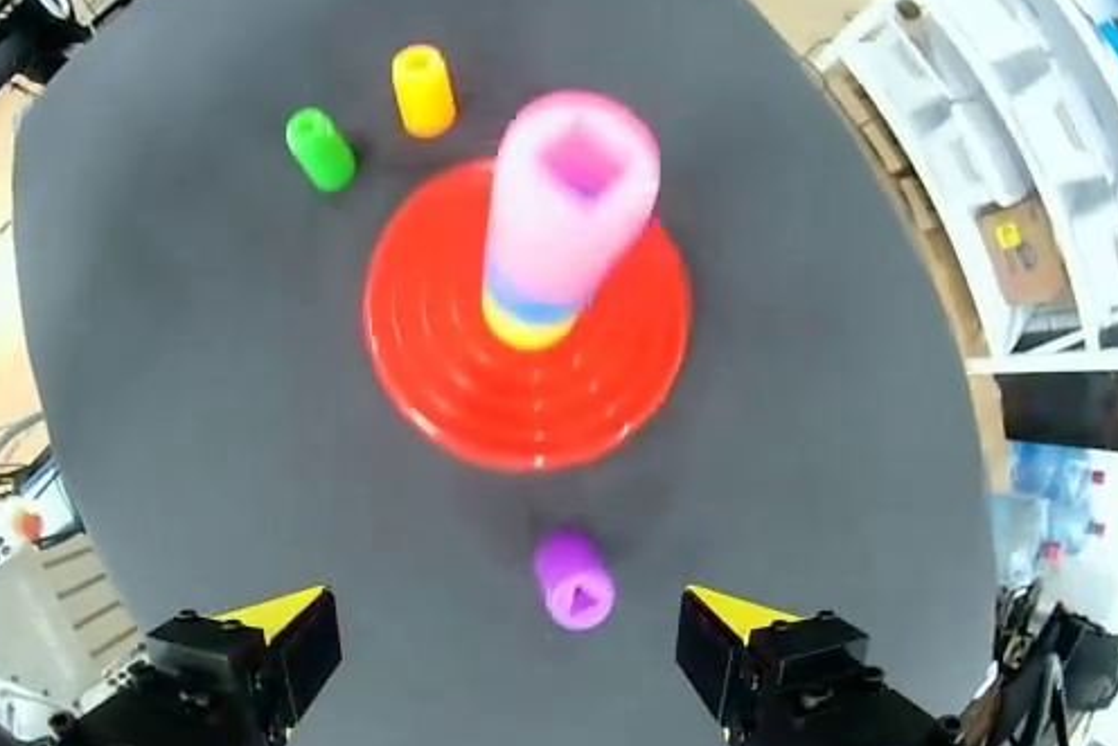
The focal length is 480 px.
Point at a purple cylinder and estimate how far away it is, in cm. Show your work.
Pixel: (575, 580)
Endpoints: (544, 594), (603, 564)
Size in the image = √((603 - 544)² + (594 - 564)²) = 66 px
Real size ≈ 2.9 cm
Distance = focal length · real size / size in the image = 480 · 2.9 / 66 = 21.1 cm
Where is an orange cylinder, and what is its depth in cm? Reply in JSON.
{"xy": [420, 70], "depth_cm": 19.4}
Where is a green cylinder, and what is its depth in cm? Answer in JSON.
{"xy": [318, 149], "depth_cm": 19.8}
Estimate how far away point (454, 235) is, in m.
0.222
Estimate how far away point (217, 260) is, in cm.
23.7
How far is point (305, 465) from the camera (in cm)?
24.5
